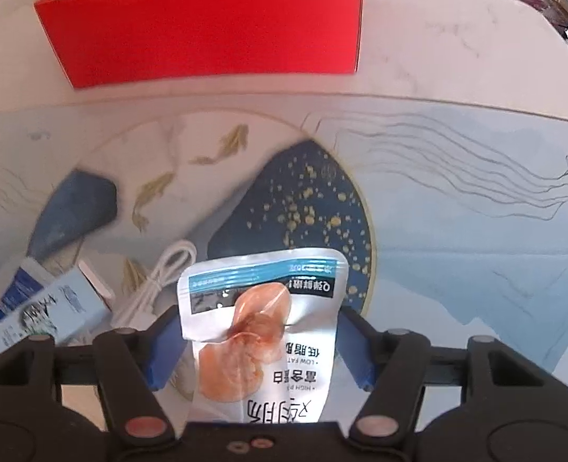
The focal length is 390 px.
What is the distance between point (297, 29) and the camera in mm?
286

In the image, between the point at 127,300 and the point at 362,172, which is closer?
the point at 127,300

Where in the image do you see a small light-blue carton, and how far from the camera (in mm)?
(45, 311), 183 mm

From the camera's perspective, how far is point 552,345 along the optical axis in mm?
199

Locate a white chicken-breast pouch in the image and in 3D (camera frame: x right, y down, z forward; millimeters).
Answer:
(261, 321), at (-8, 33, 140)

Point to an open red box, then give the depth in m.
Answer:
(214,26), 0.283 m

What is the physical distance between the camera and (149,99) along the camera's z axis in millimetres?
323

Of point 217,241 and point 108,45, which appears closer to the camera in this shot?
point 217,241

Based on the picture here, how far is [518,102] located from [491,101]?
0.03 m

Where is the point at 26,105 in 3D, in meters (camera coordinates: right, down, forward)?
(-0.276, -0.135, 0.339)

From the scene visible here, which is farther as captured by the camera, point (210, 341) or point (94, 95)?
point (94, 95)

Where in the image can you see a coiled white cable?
[161, 278]

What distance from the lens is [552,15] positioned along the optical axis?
72.44 inches

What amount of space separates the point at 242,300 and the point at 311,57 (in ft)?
0.81

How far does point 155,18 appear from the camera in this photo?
0.27 meters

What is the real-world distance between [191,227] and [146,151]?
0.08 m

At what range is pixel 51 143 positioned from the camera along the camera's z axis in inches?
11.95

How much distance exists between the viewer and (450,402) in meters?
0.17

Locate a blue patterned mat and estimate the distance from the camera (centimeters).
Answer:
(508,221), 24.6 centimeters

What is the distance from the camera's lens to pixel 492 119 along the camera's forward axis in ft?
0.97

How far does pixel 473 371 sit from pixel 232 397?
0.10 meters

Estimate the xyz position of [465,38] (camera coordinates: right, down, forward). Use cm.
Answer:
(20.3, -21.1, 36.3)
